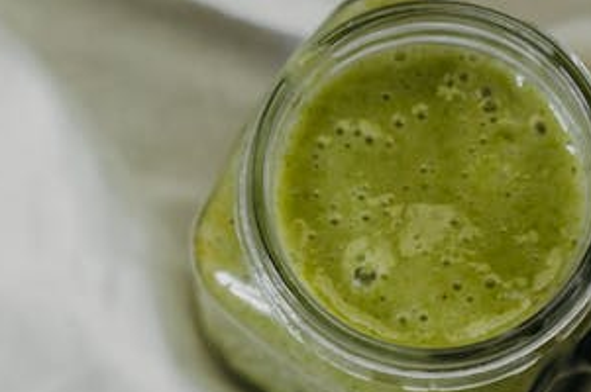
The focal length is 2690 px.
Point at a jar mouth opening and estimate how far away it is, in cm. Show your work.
Location: (566, 106)
Edge pixels: (397, 377), (480, 8)
Size in pixels = √((480 − 397)² + (377 − 8)²) = 378 px
Actual size ≈ 7.1 cm
Depth = focal length × actual size ÷ size in pixels = 2690 × 7.1 ÷ 378 = 50.5 cm
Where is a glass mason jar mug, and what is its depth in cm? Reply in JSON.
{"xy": [440, 245], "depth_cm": 51.0}
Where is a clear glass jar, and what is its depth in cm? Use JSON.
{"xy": [468, 379], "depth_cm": 49.5}
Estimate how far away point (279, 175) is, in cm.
51.2
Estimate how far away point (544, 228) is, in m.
0.513
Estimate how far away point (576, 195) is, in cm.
51.6
